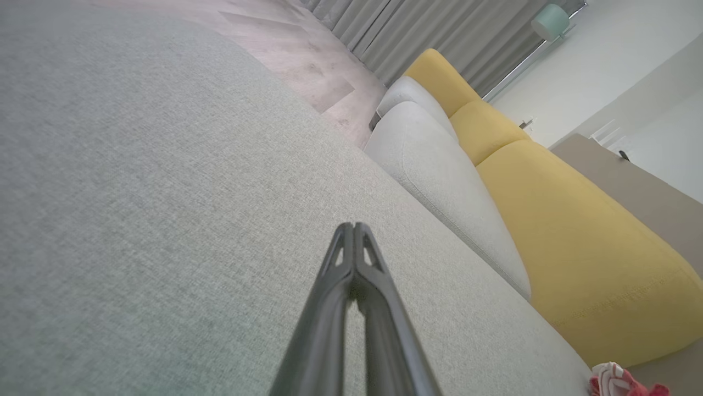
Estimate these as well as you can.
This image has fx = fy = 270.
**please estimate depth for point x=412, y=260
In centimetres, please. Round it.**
Point x=412, y=260 sits about 27 cm away.

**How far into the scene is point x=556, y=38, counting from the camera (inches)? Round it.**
97 in from the camera.

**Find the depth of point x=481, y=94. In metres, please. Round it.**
Close to 3.25 m.

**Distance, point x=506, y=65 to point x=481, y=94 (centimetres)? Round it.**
About 39 cm, straight-line.

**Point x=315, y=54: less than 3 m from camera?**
Yes.

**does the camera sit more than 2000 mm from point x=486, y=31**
Yes.

